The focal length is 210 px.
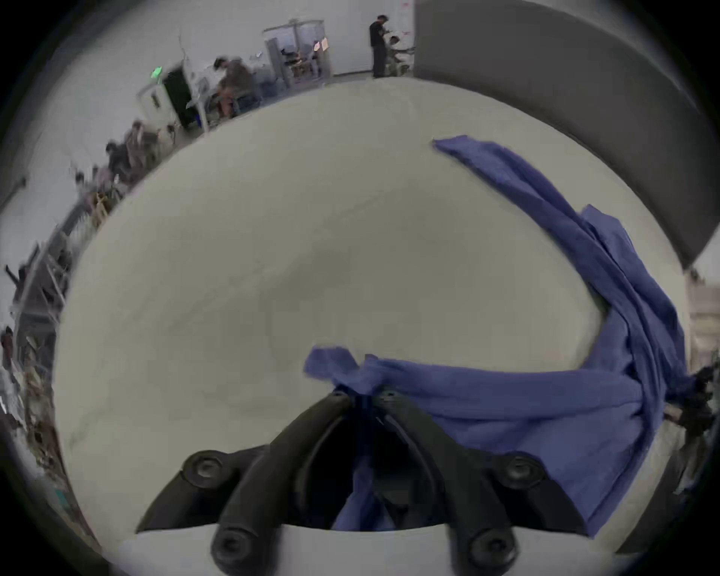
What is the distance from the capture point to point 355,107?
40.3 centimetres

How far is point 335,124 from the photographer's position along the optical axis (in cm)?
33.6

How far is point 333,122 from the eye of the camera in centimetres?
34.5

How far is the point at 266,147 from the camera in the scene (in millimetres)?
316

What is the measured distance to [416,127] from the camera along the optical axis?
30.8 cm

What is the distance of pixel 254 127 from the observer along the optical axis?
1.359 ft

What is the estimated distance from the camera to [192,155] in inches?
16.26

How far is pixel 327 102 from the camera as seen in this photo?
47.0cm

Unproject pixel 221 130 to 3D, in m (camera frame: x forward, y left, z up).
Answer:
(0.505, 0.484, 0.554)

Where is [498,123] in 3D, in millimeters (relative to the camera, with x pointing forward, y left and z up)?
(352, -346, 414)
